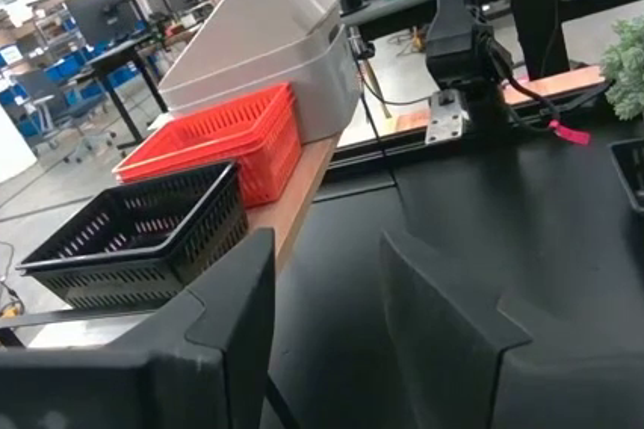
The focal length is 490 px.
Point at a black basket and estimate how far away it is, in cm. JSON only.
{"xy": [109, 234], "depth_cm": 43.5}
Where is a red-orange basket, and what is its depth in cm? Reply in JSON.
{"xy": [235, 141], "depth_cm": 39.1}
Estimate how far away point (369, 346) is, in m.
0.44
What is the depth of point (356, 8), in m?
1.07
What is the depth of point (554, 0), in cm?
88.1
